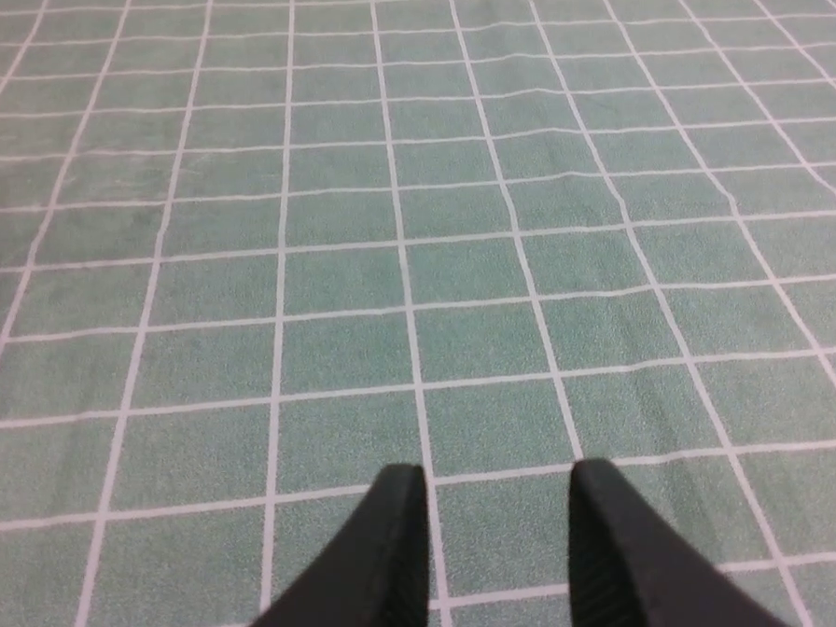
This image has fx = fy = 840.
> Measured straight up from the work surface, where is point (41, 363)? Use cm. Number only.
0.0
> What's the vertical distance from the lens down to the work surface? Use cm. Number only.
21.5
